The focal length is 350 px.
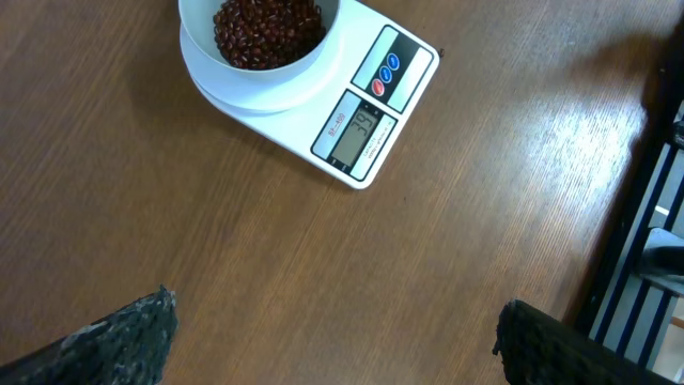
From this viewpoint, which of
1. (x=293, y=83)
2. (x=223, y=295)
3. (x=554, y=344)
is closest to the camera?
(x=554, y=344)

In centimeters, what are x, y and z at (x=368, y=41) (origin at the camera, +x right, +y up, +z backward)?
(2.4, 14.1, -32.0)

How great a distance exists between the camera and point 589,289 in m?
0.322

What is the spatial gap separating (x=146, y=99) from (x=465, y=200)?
321 mm

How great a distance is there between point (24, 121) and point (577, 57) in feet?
1.798

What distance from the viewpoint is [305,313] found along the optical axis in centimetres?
31.4

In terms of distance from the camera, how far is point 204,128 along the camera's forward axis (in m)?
0.331

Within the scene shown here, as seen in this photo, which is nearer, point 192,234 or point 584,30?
point 192,234

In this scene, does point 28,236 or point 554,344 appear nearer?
point 554,344

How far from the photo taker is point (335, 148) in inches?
12.24

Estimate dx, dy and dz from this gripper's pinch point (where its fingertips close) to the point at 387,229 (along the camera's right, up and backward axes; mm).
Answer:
(43, 0, -229)

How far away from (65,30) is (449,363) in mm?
488

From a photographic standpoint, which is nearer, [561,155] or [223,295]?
[223,295]

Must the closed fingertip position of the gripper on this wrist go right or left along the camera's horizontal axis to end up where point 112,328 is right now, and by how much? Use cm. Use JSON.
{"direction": "left", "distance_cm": 4.7}

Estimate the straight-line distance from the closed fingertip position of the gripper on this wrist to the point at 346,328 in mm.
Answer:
235

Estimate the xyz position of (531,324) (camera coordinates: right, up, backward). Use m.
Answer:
(0.046, -0.032, -0.084)

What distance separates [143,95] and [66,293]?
19.6cm

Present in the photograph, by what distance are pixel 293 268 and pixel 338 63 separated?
7.55 inches

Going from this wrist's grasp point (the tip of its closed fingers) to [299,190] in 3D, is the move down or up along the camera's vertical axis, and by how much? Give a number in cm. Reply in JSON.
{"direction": "up", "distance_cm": 3.6}

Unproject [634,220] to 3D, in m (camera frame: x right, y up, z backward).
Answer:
(0.266, -0.025, -0.312)

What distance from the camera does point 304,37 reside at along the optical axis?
0.952 ft

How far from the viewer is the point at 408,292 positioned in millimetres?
318

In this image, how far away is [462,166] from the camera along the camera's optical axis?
332 mm

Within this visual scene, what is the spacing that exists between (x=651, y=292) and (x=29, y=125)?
0.595m

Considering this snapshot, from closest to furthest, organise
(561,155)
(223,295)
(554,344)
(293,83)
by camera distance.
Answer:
(554,344), (293,83), (223,295), (561,155)

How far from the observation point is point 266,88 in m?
0.291

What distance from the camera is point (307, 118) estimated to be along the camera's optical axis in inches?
12.17
